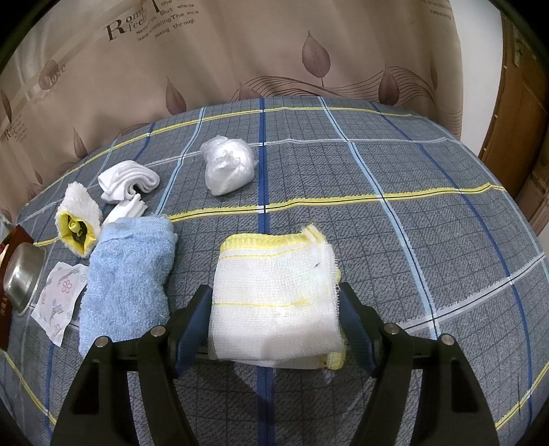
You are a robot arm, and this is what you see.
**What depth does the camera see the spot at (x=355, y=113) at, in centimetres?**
I'd say 28.8 centimetres.

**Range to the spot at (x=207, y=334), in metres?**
Depth: 0.091 metres.

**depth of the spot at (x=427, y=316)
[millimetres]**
It's about 97 millimetres away.

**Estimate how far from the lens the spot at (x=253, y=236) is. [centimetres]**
I'd estimate 11.9 centimetres.

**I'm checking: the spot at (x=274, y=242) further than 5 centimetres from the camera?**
Yes

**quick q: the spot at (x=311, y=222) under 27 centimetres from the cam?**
Yes

